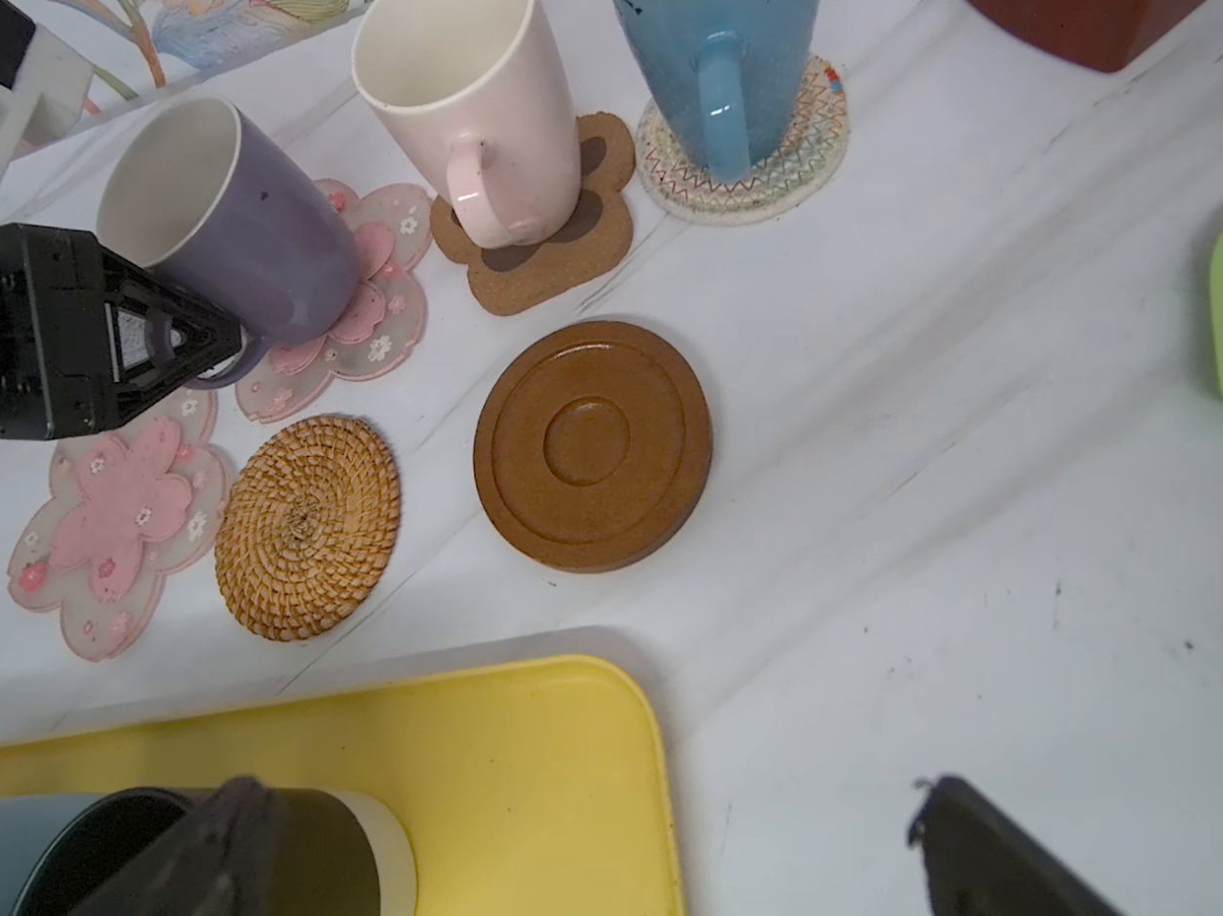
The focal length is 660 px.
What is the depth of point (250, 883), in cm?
9.1
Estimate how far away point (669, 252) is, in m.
0.326
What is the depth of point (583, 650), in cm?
27.4
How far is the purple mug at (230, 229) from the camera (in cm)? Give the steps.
Real span ≈ 7.7 cm
Endpoints: (159, 274), (310, 179)
Span in the image = √((310 − 159)² + (274 − 179)²) = 178 px
Depth = focal length × real span / span in the image = 660 × 7.7 / 178 = 28.6 cm
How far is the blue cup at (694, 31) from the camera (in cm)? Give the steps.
Real span ≈ 7.2 cm
Endpoints: (625, 31), (812, 31)
Span in the image = 812 − 625 = 187 px
Depth = focal length × real span / span in the image = 660 × 7.2 / 187 = 25.4 cm
